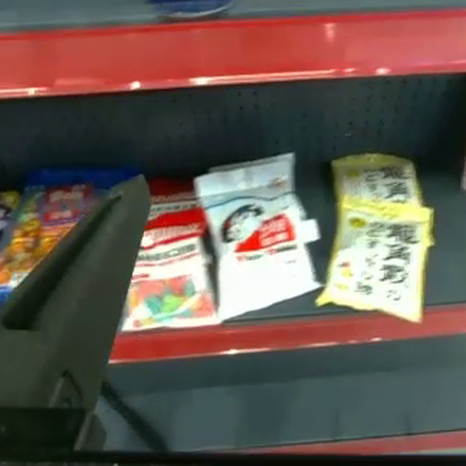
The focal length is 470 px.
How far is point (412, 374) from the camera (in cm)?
96.7
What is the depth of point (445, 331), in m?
0.65
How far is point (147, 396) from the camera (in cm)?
94.9
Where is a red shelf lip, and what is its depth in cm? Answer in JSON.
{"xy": [68, 62], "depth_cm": 30.7}
